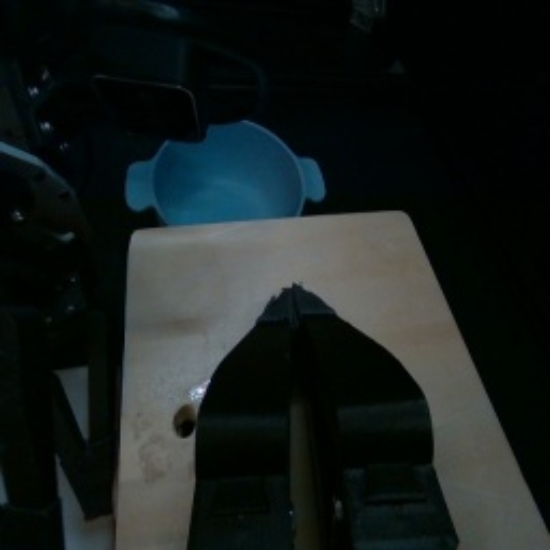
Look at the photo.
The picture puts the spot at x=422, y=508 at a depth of 6.7 cm.
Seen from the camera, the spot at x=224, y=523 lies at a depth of 6.7 cm.
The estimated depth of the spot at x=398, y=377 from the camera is 8.2 cm.
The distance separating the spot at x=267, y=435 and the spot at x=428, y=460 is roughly 3.5 cm.
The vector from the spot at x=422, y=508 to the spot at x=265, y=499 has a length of 3.2 cm.
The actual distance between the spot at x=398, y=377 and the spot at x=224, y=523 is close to 4.7 cm.
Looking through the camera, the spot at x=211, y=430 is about 7.2 cm away.
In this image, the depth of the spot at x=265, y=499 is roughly 6.9 cm.
